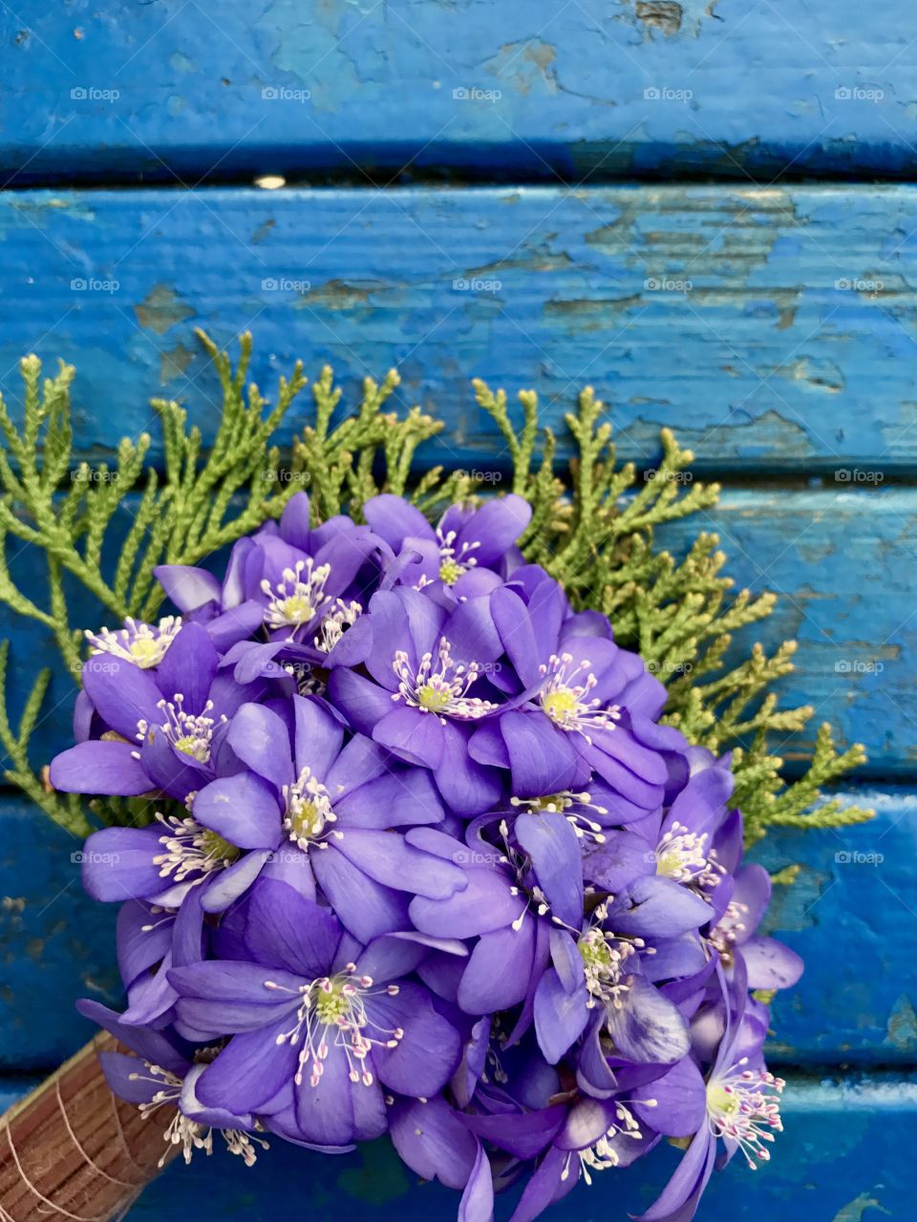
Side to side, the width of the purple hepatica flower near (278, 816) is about 1 inch.
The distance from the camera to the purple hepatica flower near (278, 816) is 5 inches.
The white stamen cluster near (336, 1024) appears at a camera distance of 5 inches.
